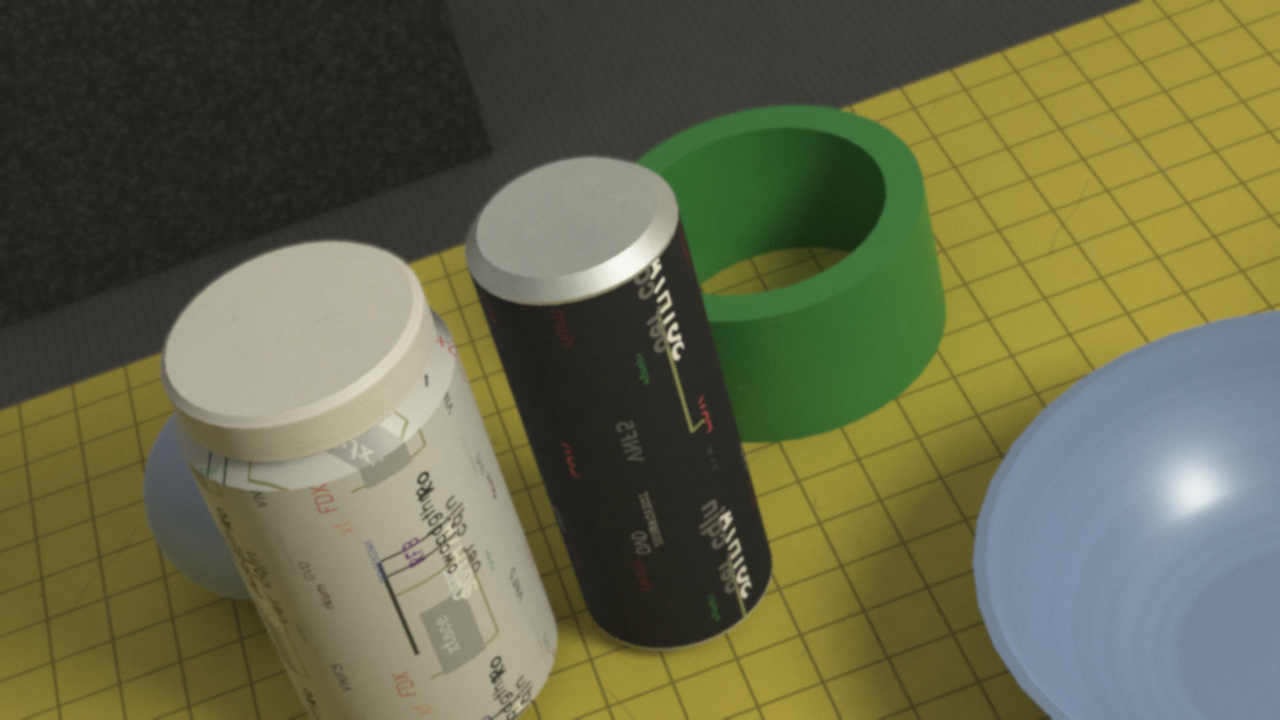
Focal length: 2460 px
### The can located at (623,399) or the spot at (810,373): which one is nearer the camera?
The can located at (623,399)

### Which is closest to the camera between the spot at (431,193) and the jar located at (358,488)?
The jar located at (358,488)

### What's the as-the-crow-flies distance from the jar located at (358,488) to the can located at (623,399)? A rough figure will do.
7 cm

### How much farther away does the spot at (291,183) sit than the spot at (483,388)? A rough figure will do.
125 cm

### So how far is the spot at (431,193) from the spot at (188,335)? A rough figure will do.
144 cm

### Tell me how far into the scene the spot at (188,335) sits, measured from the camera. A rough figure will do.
60 cm

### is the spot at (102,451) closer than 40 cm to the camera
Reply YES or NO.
NO

